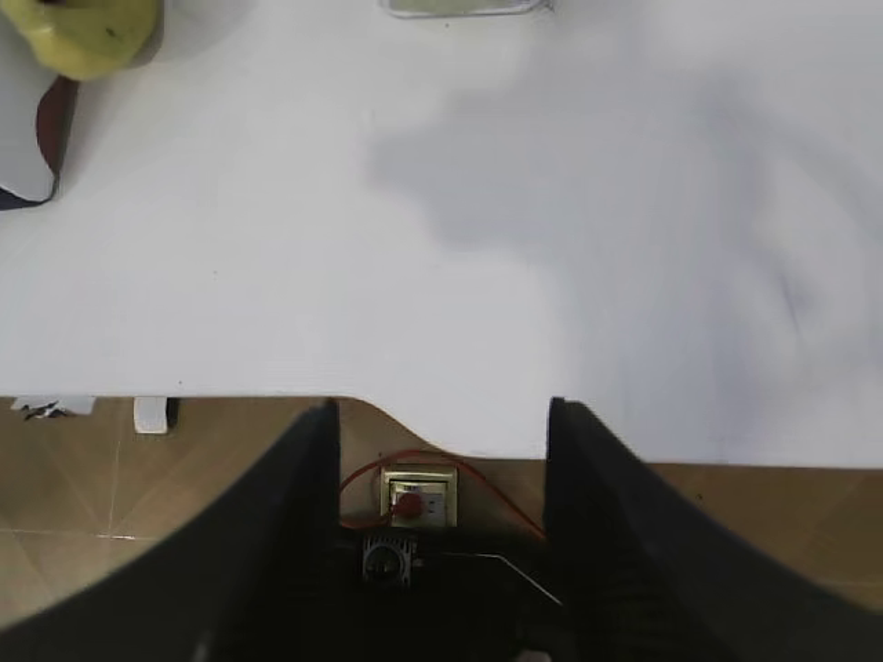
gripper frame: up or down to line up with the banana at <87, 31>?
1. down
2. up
2
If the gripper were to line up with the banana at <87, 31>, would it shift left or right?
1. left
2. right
1
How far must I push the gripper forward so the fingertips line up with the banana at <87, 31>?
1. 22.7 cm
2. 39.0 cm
1
